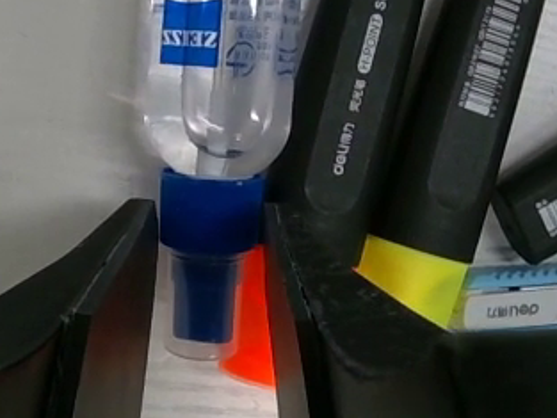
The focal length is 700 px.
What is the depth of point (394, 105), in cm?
16.3
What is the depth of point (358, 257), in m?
0.165
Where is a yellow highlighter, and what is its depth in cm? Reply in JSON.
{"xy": [420, 246], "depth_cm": 16.4}
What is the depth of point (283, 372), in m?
0.104
